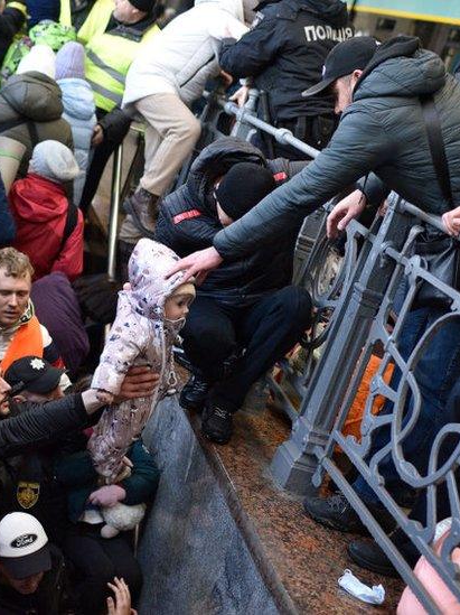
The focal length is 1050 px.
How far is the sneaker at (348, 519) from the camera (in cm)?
418.4
